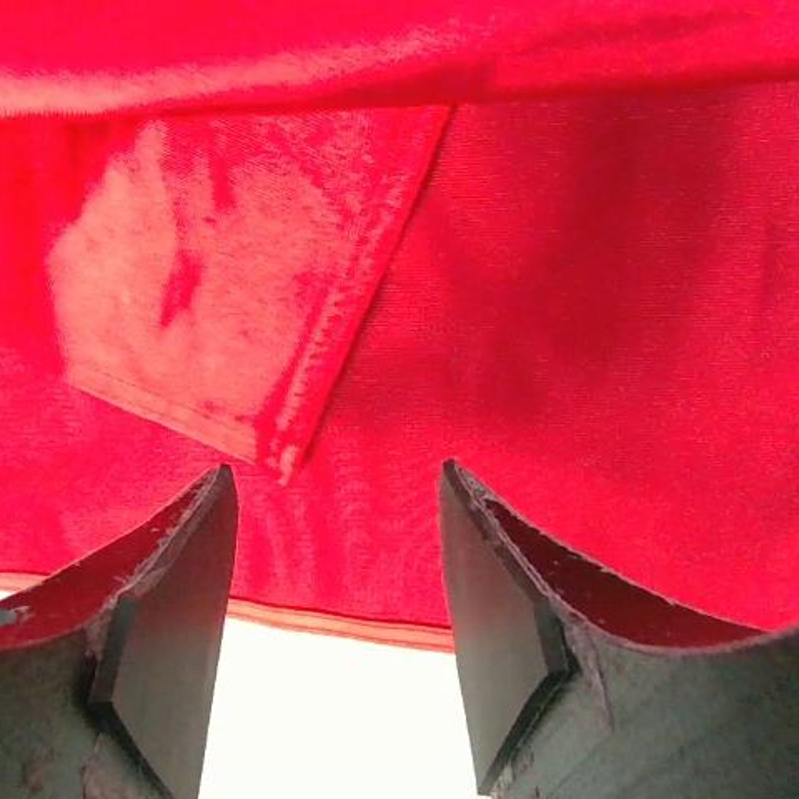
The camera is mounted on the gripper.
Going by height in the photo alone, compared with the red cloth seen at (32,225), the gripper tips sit lower.
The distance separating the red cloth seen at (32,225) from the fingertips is 100 mm.
